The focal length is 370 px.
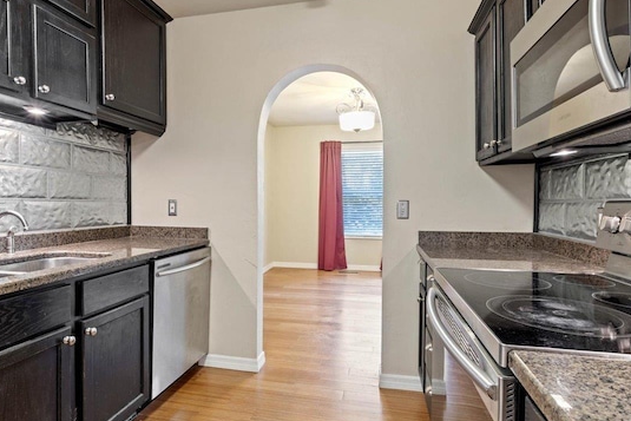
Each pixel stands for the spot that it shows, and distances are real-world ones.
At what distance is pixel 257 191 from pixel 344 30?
1.20 meters

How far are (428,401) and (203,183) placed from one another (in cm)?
193

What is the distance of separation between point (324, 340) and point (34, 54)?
2633 mm

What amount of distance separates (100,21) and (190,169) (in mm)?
1018

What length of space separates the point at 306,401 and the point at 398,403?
1.73 feet

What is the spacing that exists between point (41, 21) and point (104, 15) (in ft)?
1.44

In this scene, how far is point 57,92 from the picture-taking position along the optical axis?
171 centimetres

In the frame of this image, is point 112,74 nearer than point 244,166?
Yes

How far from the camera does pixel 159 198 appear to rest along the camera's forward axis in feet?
8.81

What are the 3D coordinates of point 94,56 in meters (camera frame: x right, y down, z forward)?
(-1.18, -0.83, 1.95)

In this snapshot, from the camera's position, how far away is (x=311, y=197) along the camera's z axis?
20.6 feet

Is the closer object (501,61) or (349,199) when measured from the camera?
(501,61)

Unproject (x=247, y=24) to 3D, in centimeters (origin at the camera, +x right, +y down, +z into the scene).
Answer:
(-47, -128, 253)

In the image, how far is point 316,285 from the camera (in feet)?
16.4

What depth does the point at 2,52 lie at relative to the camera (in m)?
1.46

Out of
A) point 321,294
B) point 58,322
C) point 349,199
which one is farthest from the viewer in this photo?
point 349,199

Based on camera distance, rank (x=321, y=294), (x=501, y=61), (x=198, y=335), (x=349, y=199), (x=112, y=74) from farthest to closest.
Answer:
(x=349, y=199), (x=321, y=294), (x=198, y=335), (x=112, y=74), (x=501, y=61)

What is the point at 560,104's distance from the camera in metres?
1.09

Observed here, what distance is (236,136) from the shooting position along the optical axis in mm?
2560

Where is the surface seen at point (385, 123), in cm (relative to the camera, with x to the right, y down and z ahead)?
(44, -56, 236)

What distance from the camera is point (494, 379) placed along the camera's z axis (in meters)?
0.73

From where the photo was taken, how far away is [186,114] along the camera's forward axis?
2630 millimetres

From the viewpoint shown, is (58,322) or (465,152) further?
(465,152)
